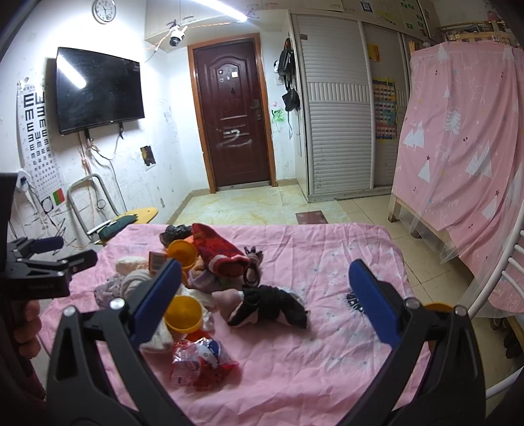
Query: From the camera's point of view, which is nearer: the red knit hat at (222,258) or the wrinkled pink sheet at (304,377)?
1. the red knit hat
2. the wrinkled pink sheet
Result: 2
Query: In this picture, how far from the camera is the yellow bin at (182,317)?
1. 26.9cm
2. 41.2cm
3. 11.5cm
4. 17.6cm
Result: 4
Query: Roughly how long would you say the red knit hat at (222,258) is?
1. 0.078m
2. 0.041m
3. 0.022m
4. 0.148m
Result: 1
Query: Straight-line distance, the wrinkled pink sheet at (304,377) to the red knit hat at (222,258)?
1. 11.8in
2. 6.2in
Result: 2
